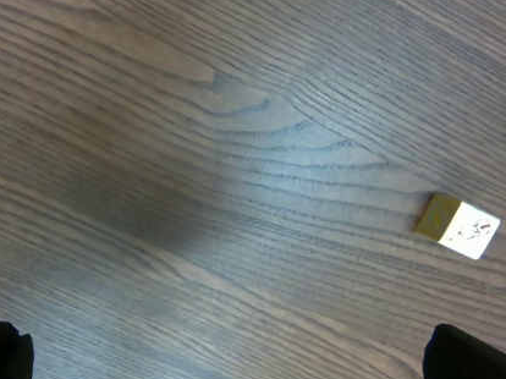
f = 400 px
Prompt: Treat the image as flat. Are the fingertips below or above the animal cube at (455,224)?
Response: below

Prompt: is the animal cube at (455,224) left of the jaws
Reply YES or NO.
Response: NO

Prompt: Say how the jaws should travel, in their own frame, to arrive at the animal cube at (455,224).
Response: right: 154 mm, down: 49 mm, forward: 150 mm

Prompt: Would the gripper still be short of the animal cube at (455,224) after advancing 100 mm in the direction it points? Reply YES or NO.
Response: YES

